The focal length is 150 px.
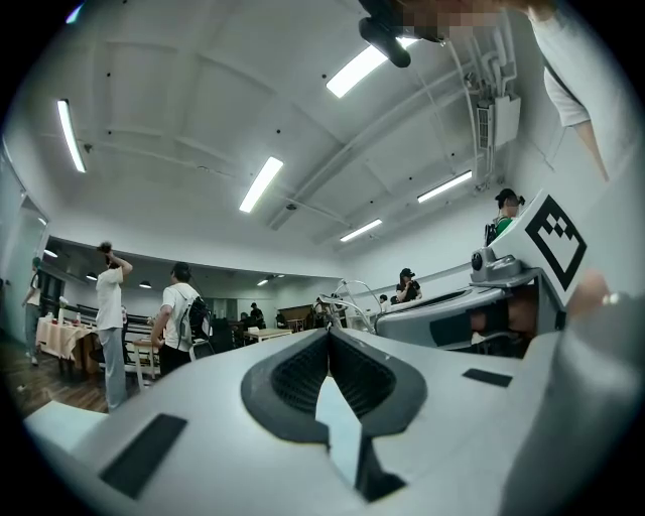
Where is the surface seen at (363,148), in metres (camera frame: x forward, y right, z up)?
(2.247, 0.652, 1.810)

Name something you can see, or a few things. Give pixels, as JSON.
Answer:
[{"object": "glasses", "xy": [341, 300]}]

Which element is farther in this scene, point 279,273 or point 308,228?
point 308,228

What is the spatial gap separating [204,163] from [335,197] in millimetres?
2736

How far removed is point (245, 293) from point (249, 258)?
2638 mm

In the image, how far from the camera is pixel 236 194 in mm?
2816

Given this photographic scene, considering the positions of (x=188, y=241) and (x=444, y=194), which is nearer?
(x=188, y=241)

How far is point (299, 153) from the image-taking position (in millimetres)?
2401

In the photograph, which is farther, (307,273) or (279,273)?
(307,273)

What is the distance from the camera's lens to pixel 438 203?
3.396 meters

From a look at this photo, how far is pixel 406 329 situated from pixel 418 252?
14.427 feet

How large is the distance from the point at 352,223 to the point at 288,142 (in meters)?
2.642

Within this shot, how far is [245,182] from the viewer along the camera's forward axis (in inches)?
96.17

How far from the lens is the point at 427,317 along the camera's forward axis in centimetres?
9.3

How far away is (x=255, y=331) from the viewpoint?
2795 mm

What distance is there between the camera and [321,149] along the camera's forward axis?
7.857ft

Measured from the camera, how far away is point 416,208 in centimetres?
367.5

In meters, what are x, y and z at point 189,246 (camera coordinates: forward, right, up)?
(2.319, -2.554, 0.155)
